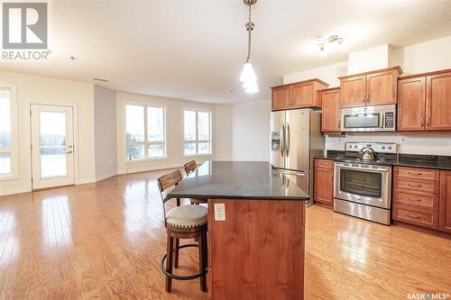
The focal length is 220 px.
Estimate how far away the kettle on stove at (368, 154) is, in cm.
361.1
